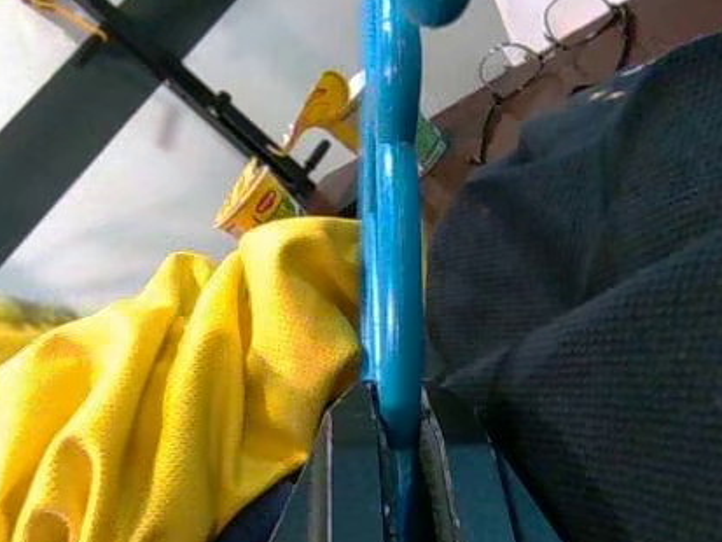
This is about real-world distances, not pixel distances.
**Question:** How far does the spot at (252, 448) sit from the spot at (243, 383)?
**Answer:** 1.6 centimeters

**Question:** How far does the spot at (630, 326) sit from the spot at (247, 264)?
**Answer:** 11.3 centimeters

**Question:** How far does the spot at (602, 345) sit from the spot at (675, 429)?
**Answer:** 1.4 centimeters

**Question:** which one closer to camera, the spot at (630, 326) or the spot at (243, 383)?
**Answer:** The spot at (630, 326)

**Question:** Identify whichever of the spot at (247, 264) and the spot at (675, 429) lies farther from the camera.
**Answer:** The spot at (247, 264)

